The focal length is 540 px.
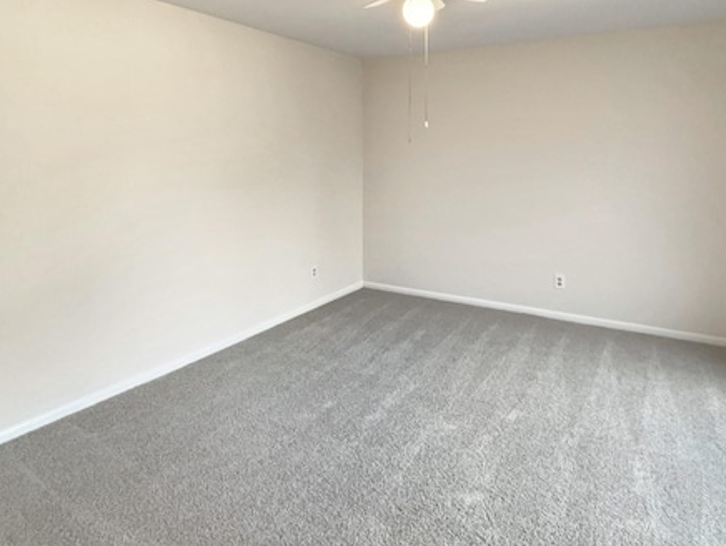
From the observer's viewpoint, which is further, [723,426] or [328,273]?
[328,273]

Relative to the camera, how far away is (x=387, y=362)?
3.81 m

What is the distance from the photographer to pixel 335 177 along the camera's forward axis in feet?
17.2

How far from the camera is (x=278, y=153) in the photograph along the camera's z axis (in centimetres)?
454

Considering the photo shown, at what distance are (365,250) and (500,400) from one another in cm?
292

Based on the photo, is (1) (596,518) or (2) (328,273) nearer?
(1) (596,518)

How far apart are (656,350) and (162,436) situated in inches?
131

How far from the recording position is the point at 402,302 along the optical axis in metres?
5.25

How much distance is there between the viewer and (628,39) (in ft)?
12.9

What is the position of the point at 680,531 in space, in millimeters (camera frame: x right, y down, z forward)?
(1206, 981, 1980)

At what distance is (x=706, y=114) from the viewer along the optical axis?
3714mm

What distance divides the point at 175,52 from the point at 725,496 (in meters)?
3.90

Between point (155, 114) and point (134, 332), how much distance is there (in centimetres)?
139

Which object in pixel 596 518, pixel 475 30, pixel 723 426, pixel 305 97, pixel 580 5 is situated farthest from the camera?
pixel 305 97

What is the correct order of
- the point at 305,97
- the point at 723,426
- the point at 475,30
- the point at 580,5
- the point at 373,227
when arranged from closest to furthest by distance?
the point at 723,426
the point at 580,5
the point at 475,30
the point at 305,97
the point at 373,227

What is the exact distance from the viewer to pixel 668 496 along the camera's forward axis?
2.19 metres

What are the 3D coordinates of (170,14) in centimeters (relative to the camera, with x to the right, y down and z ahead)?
(-122, -167, 353)

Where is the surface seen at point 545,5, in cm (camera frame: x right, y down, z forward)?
(117, -172, 329)

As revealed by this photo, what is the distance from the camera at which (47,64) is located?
2944 mm

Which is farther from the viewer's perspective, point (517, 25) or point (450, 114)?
point (450, 114)

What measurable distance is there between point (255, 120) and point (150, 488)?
279 cm

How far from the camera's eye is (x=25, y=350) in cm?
303

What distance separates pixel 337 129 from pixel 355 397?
287cm
